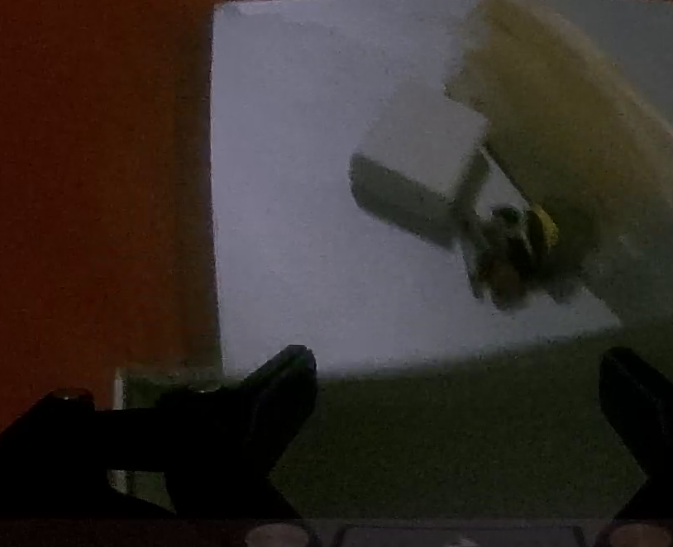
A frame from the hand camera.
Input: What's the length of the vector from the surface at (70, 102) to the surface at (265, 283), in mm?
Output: 186
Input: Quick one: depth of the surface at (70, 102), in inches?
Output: 14.3
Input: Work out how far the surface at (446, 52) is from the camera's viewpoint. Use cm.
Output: 36.6
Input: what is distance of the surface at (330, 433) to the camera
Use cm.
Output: 30.2
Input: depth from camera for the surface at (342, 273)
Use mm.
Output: 311
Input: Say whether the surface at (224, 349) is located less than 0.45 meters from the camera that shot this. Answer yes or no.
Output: Yes
